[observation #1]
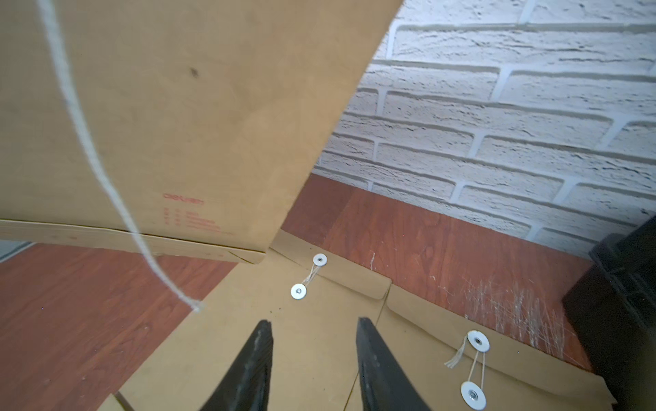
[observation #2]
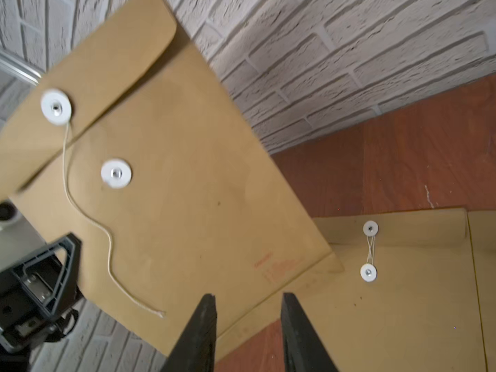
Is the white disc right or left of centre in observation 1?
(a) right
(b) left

a

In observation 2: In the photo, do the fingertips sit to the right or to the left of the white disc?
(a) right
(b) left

a

